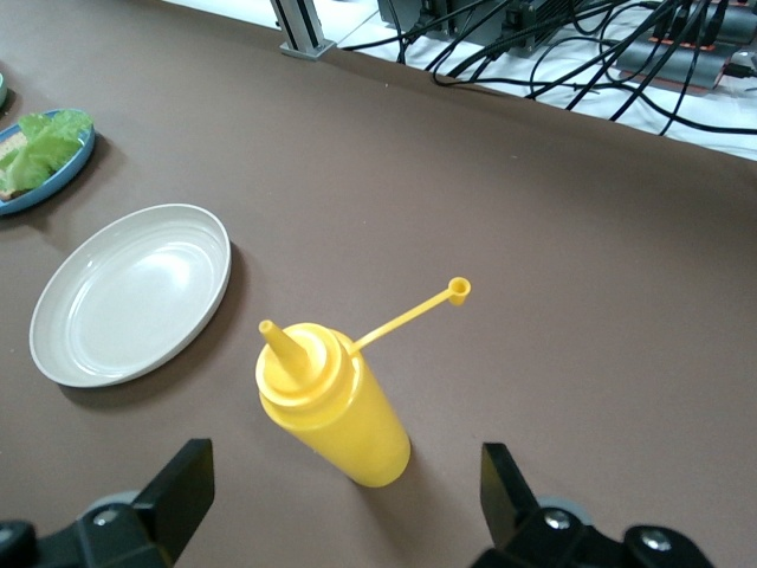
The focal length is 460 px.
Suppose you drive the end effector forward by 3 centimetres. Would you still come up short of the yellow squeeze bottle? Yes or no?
No
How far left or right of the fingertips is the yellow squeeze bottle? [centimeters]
Left by 1.2 centimetres
